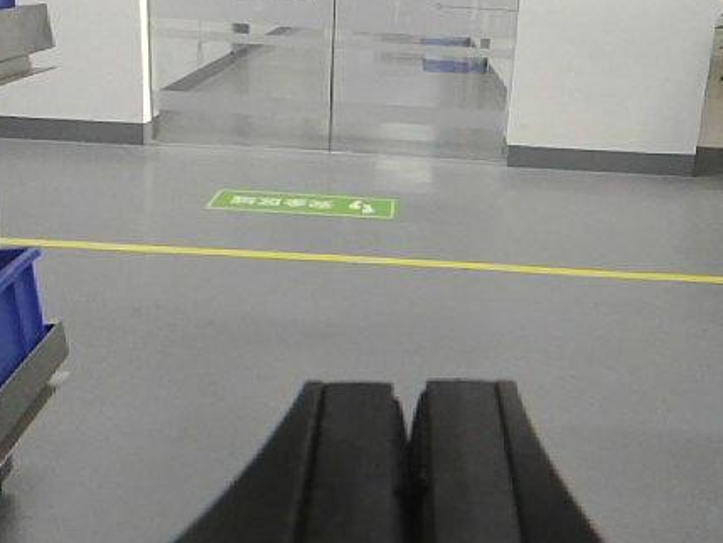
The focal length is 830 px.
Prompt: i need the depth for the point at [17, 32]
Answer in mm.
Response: 1186

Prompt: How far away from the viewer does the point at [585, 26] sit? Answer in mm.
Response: 3819

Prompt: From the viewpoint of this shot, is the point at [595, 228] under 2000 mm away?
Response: no

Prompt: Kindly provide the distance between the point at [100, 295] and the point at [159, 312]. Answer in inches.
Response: 8.3

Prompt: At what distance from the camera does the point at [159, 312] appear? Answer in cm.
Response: 234.7

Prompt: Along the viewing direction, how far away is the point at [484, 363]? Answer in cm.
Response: 213.5

